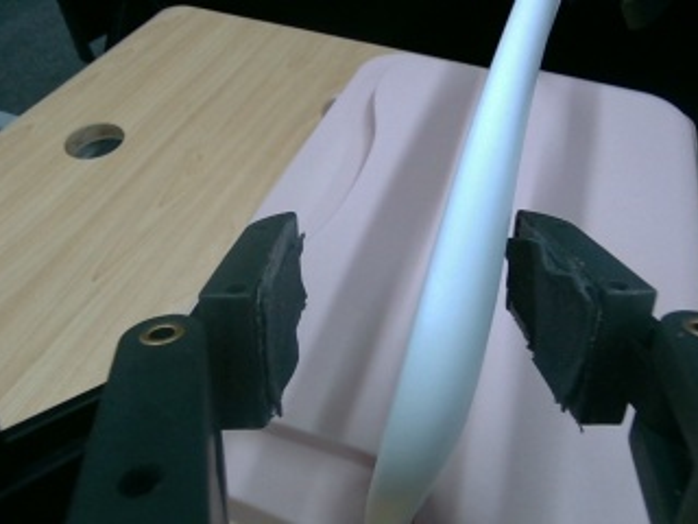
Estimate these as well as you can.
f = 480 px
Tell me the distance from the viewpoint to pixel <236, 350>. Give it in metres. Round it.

0.08 metres

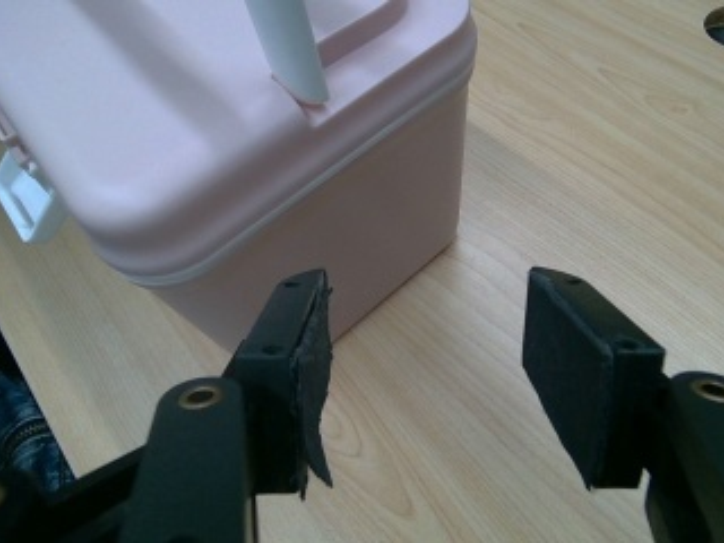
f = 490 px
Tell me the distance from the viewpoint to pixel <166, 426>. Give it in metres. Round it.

0.06 metres

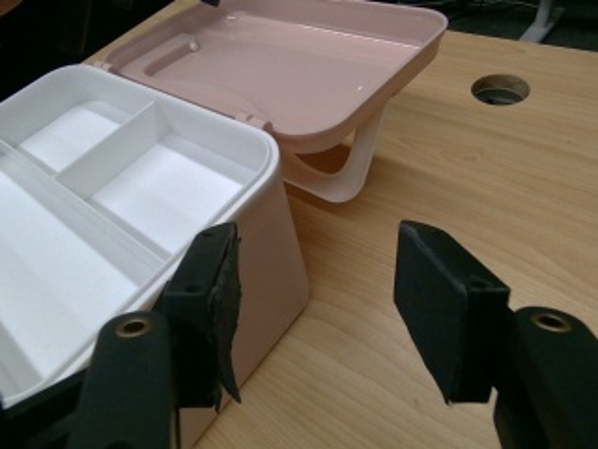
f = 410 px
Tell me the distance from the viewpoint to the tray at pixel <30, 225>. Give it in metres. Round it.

0.23 metres

